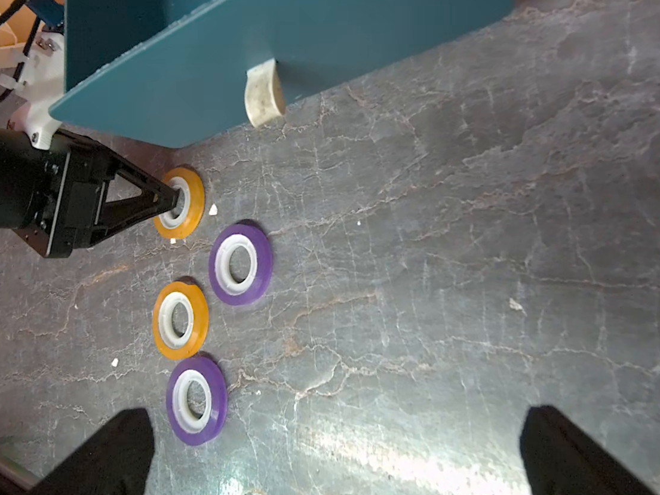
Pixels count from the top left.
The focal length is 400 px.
Input: The purple roll at pixel [261, 255], left or right of the fingertips, and how much?
Output: 4.9cm to the left
Input: I need the approach-axis distance from the fingertips to the purple roll at pixel [261, 255].
Output: About 16.8cm
